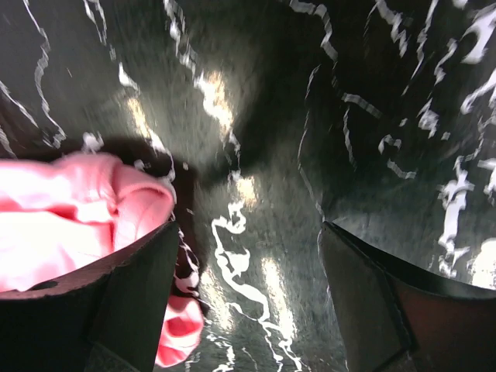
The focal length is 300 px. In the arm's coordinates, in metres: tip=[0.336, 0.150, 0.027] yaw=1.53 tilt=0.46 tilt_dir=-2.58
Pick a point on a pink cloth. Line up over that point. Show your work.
Pink cloth: pixel (73, 209)
Where the gripper would land: (256, 210)
Error right in the picture ~ -0.102 m
Error up in the picture ~ -0.003 m
Picture right, in the arm's axes = (cos(yaw), sin(yaw)) = (cos(1.53), sin(1.53)) = (0.041, 0.999)
Picture up, in the arm's axes = (-sin(yaw), cos(yaw)) = (-0.999, 0.041)
Move = error right * picture right + error up * picture up = -0.102 * (0.041, 0.999) + (-0.003) * (-0.999, 0.041) = (-0.001, -0.102) m
New position = tip + move = (0.336, 0.150) + (-0.001, -0.102) = (0.335, 0.048) m
Length of the move = sqrt((-0.001)**2 + (-0.102)**2) = 0.102 m
Lined up before moving (within 0.02 m)? 0.102 >= 0.02, so no
